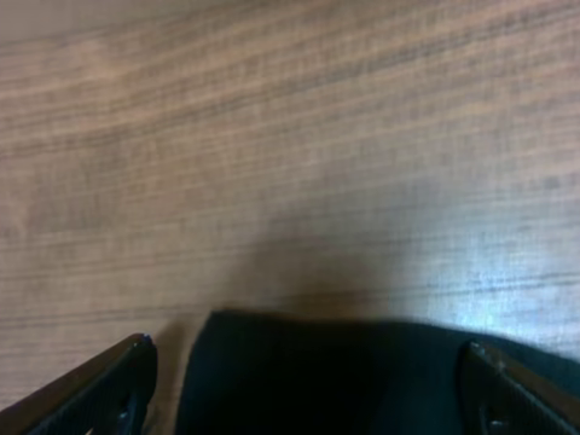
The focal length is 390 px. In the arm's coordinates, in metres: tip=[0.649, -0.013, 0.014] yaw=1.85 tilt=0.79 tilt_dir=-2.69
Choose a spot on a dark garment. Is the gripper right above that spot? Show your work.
Dark garment: pixel (288, 376)
Going straight down, the gripper lands at: (315, 356)
Gap right in the picture ≈ -0.008 m
Gap up in the picture ≈ -0.005 m
Picture right, in the arm's axes = (cos(yaw), sin(yaw)) = (cos(1.85), sin(1.85)) = (-0.276, 0.961)
Picture up, in the arm's axes = (-sin(yaw), cos(yaw)) = (-0.961, -0.276)
Move = gap right × picture right + gap up × picture up = -0.008 × (-0.276, 0.961) + (-0.005) × (-0.961, -0.276) = (0.007, -0.006) m
New position = tip + move = (0.649, -0.013) + (0.007, -0.006) = (0.656, -0.019) m
Distance to move = √(0.007² + (-0.006)²) = 0.009 m
Lined up (within 0.02 m)? 0.009 < 0.02, so yes
